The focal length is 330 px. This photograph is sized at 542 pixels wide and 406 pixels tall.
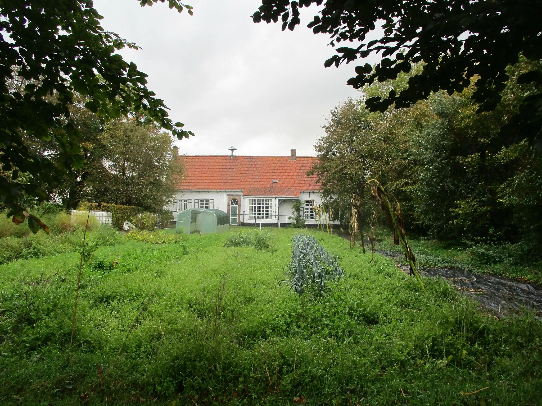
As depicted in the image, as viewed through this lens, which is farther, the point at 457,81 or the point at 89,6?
the point at 89,6

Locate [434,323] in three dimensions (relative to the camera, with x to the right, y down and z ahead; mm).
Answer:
(1836, 1359, 3684)

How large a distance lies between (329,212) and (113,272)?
1912cm

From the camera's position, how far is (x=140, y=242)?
11.9 meters

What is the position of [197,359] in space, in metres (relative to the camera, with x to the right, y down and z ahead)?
(-0.64, 1.36, 2.83)

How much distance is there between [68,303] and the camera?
4.28 metres

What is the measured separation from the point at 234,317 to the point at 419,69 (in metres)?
14.2

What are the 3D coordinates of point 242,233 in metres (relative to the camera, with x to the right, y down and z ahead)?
(-1.13, 1.20, 12.88)

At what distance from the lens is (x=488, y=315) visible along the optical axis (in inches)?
157

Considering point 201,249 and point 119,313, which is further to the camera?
point 201,249

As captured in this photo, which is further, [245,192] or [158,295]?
[245,192]

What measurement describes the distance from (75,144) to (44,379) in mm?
1932

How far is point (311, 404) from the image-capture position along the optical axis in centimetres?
252

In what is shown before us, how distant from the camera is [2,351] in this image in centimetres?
308

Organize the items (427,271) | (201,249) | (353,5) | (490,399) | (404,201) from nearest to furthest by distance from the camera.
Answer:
(353,5), (490,399), (427,271), (201,249), (404,201)

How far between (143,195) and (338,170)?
12423 mm

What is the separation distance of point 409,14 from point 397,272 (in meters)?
5.71

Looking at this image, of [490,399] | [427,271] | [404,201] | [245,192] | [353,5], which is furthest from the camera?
[245,192]

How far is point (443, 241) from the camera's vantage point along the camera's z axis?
45.6 feet

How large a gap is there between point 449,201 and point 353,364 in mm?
11253

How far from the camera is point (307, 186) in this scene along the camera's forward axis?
30547 mm

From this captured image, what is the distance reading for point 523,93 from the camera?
732 cm

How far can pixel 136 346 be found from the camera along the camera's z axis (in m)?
3.34
